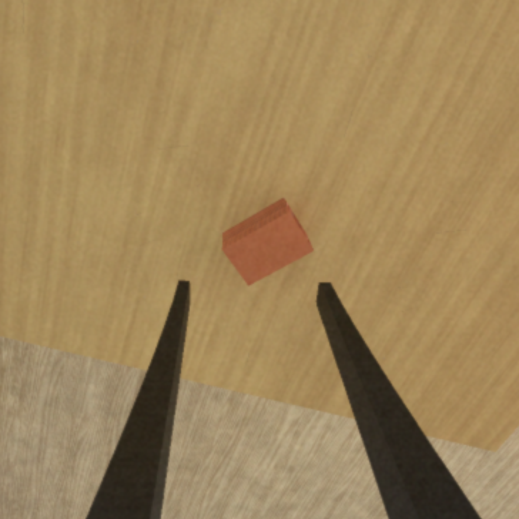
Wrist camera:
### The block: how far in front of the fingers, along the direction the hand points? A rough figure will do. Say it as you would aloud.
four centimetres

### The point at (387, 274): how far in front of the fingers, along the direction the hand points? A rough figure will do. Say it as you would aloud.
six centimetres

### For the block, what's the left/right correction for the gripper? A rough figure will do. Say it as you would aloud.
one centimetre right

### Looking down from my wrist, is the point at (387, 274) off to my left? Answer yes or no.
no

